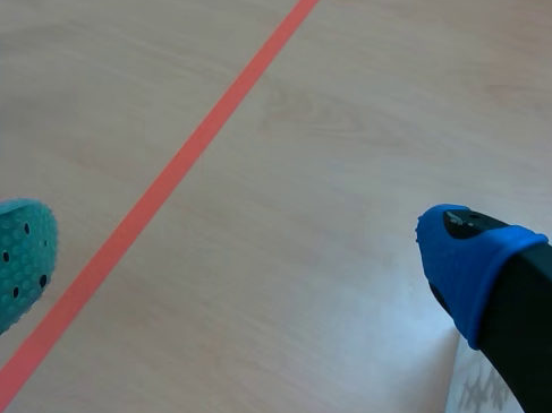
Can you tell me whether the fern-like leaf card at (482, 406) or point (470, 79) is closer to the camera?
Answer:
the fern-like leaf card at (482, 406)
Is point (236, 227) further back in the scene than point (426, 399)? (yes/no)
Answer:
yes
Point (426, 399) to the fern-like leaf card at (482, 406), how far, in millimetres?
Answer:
about 76mm
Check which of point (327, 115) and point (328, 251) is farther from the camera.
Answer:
point (327, 115)
